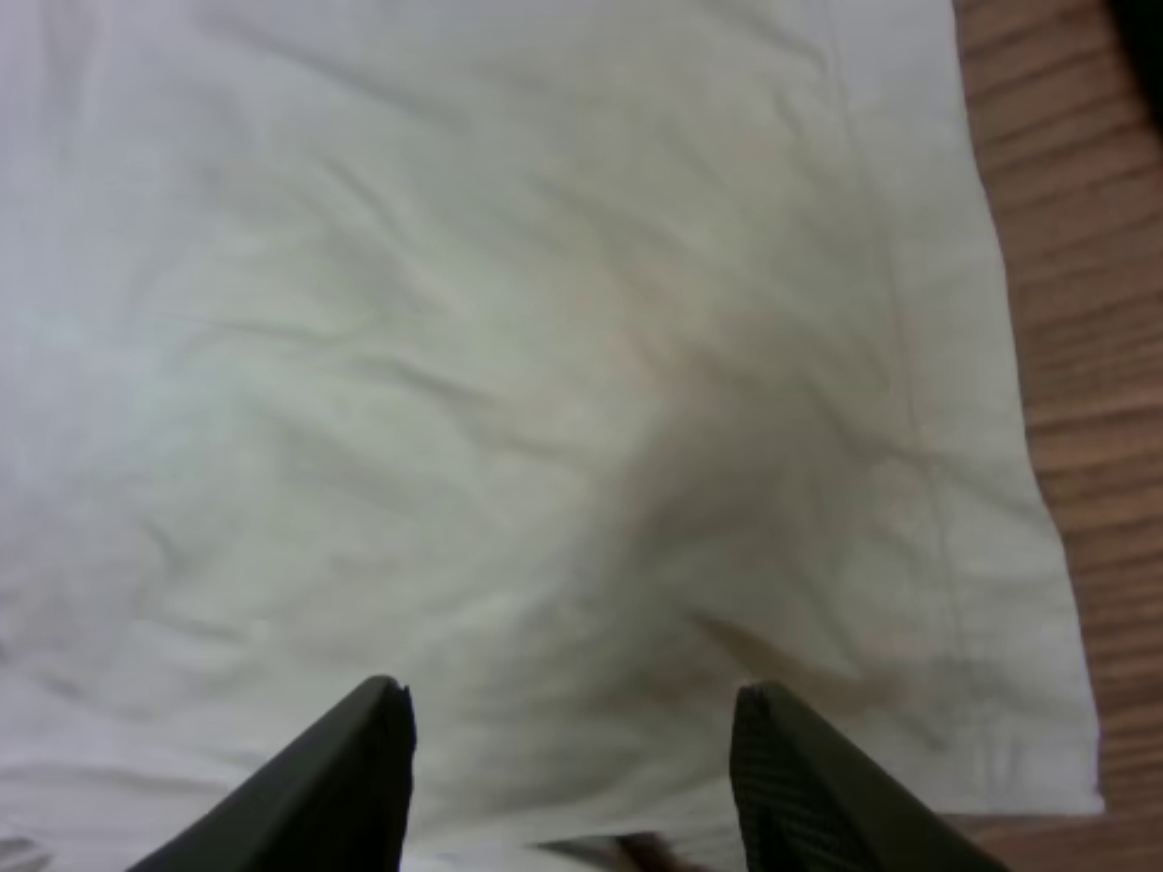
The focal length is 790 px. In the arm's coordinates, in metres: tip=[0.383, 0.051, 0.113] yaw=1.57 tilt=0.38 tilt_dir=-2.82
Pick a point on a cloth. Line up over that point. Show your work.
Cloth: pixel (413, 340)
Spot straight below the gripper: (628, 531)
Error right in the picture ≈ -0.062 m
Error up in the picture ≈ 0.052 m
Picture right, in the arm's axes = (cos(yaw), sin(yaw)) = (cos(1.57), sin(1.57)) = (0.001, 1.000)
Picture up, in the arm's axes = (-sin(yaw), cos(yaw)) = (-1.000, 0.001)
Move = error right · picture right + error up · picture up = -0.062 · (0.001, 1.000) + 0.052 · (-1.000, 0.001) = (-0.052, -0.062) m
Target = tip + move = (0.383, 0.051) + (-0.052, -0.062) = (0.331, -0.011) m
Distance to move = √((-0.052)² + (-0.062)²) = 0.081 m
Lined up before moving (within 0.02 m)? 0.081 ≥ 0.02, so no
